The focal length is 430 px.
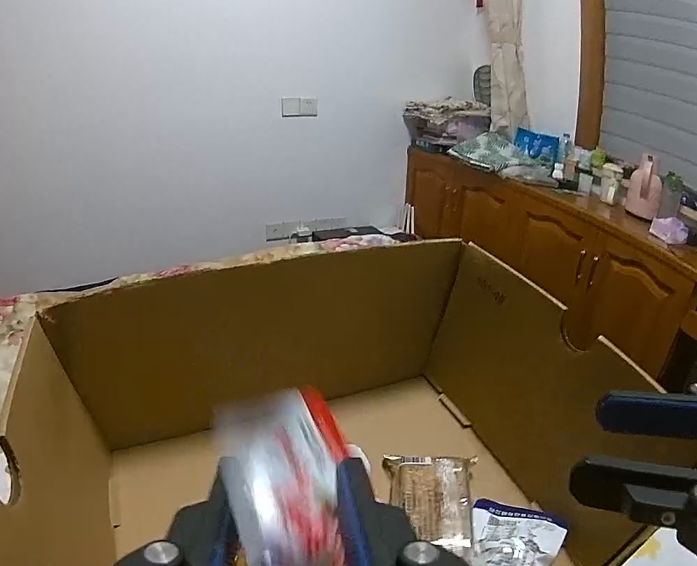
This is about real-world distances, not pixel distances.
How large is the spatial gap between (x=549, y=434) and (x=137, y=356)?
10.64 inches

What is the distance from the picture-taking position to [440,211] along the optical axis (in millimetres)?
2036

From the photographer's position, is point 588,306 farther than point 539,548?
Yes

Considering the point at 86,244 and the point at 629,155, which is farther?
the point at 86,244

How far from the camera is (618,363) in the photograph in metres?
0.205

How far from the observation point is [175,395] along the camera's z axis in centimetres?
26.7

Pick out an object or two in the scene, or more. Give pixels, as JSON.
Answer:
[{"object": "blurred silver-red pouch", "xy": [286, 511]}]

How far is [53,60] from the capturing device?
1.271 m

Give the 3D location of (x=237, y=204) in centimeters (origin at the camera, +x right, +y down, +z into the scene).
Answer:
(-50.2, -37.1, 192.5)

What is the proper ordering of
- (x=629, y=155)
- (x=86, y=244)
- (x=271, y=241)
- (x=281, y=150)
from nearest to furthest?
(x=629, y=155) → (x=86, y=244) → (x=281, y=150) → (x=271, y=241)

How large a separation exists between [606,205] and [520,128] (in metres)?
0.603

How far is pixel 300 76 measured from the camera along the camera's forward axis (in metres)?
1.796

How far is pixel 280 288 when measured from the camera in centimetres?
27.4

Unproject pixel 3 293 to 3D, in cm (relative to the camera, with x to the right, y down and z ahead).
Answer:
(-157.3, -2.6, 152.6)

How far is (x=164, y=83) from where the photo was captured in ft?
5.074

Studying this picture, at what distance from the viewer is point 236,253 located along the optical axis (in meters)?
2.025

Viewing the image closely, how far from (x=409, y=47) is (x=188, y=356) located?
213.2 centimetres

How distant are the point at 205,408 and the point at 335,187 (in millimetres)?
1915
